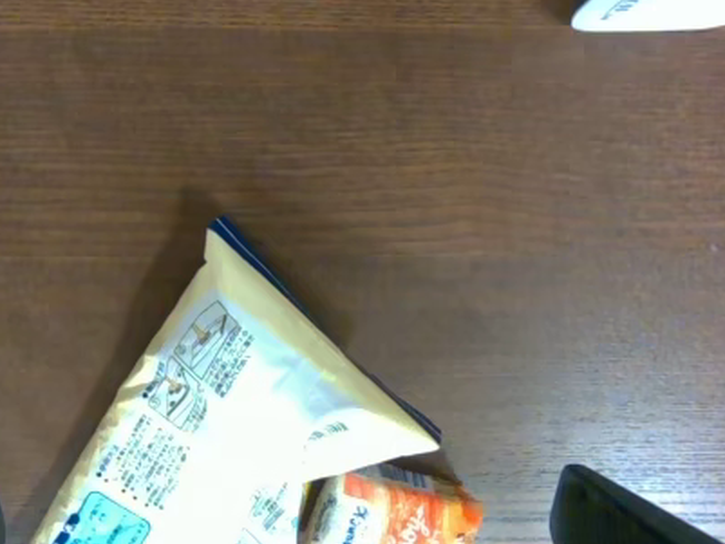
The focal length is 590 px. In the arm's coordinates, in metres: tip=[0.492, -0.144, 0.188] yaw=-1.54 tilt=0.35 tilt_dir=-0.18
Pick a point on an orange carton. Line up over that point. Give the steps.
Orange carton: pixel (395, 526)
Where the gripper would land: (251, 337)
Error right in the image: about 0.068 m
Error up in the image: about -0.096 m
Image right, in the arm's axes = (cos(yaw), sin(yaw)) = (cos(-1.54), sin(-1.54)) = (0.031, -1.000)
Image up, in the arm's axes = (-sin(yaw), cos(yaw)) = (1.000, 0.031)
Move = error right * image right + error up * image up = 0.068 * (0.031, -1.000) + (-0.096) * (1.000, 0.031) = (-0.094, -0.071) m
New position = tip + move = (0.492, -0.144) + (-0.094, -0.071) = (0.398, -0.215) m
Length of the move = sqrt((-0.094)^2 + (-0.071)^2) = 0.118 m
Already lined up (within 0.02 m)? 0.118 >= 0.02, so no
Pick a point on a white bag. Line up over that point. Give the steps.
White bag: pixel (250, 412)
Where the gripper would land: (251, 337)
Error right in the image: about -0.001 m
Error up in the image: about -0.030 m
Image right, in the arm's axes = (cos(yaw), sin(yaw)) = (cos(-1.54), sin(-1.54)) = (0.031, -1.000)
Image up, in the arm's axes = (-sin(yaw), cos(yaw)) = (1.000, 0.031)
Move = error right * image right + error up * image up = -0.001 * (0.031, -1.000) + (-0.030) * (1.000, 0.031) = (-0.030, 0.000) m
New position = tip + move = (0.492, -0.144) + (-0.030, 0.000) = (0.462, -0.144) m
Length of the move = sqrt((-0.030)^2 + 0.000^2) = 0.030 m
Already lined up (within 0.02 m)? 0.030 >= 0.02, so no
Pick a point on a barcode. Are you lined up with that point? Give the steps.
Barcode: pixel (418, 483)
Where the gripper would land: (251, 337)
Error right in the image: about 0.082 m
Error up in the image: about -0.079 m
Image right, in the arm's axes = (cos(yaw), sin(yaw)) = (cos(-1.54), sin(-1.54)) = (0.031, -1.000)
Image up, in the arm's axes = (-sin(yaw), cos(yaw)) = (1.000, 0.031)
Move = error right * image right + error up * image up = 0.082 * (0.031, -1.000) + (-0.079) * (1.000, 0.031) = (-0.076, -0.084) m
New position = tip + move = (0.492, -0.144) + (-0.076, -0.084) = (0.416, -0.228) m
Length of the move = sqrt((-0.076)^2 + (-0.084)^2) = 0.113 m
Lined up (within 0.02 m)? 0.113 >= 0.02, so no
